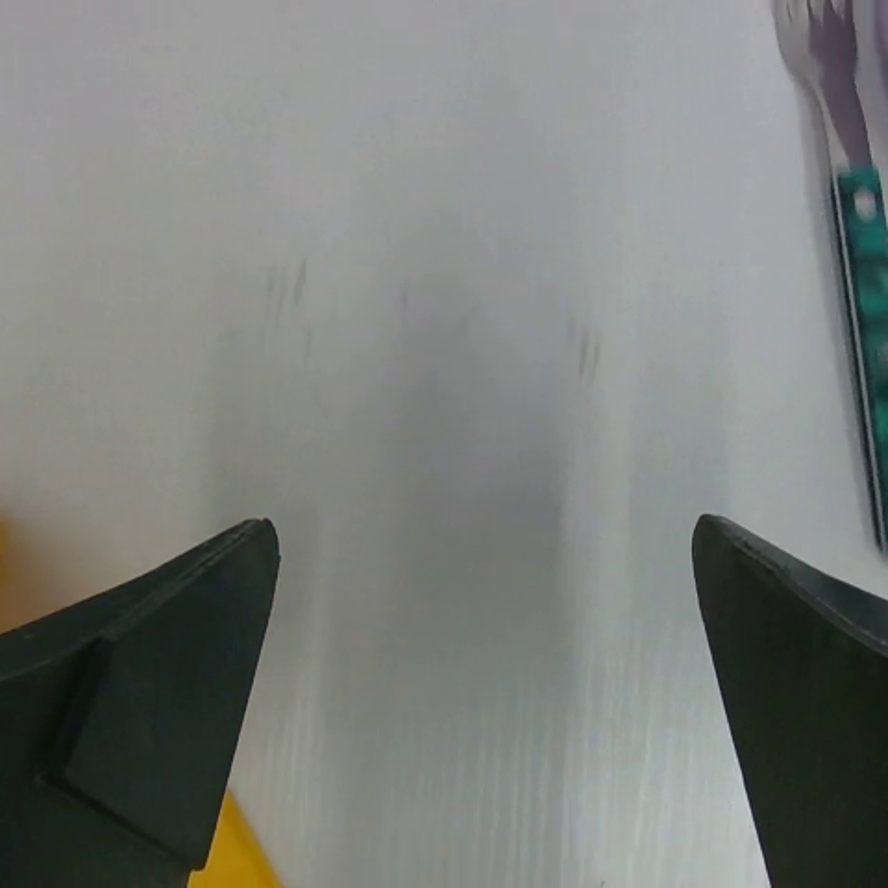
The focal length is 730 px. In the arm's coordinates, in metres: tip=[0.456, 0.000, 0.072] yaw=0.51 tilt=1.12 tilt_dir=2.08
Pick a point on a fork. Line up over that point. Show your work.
Fork: pixel (814, 28)
Where the gripper would land: (484, 560)
Error right in the picture: about 0.103 m
Error up in the picture: about 0.164 m
Picture right, in the arm's axes = (cos(yaw), sin(yaw)) = (cos(0.51), sin(0.51)) = (0.873, 0.488)
Picture up, in the arm's axes = (-sin(yaw), cos(yaw)) = (-0.488, 0.873)
Move = error right * picture right + error up * picture up = 0.103 * (0.873, 0.488) + 0.164 * (-0.488, 0.873) = (0.010, 0.193) m
Target = tip + move = (0.456, 0.000) + (0.010, 0.193) = (0.466, 0.193) m
Length of the move = sqrt(0.010^2 + 0.193^2) = 0.193 m
Lined up before the move (within 0.02 m)? 0.193 >= 0.02, so no
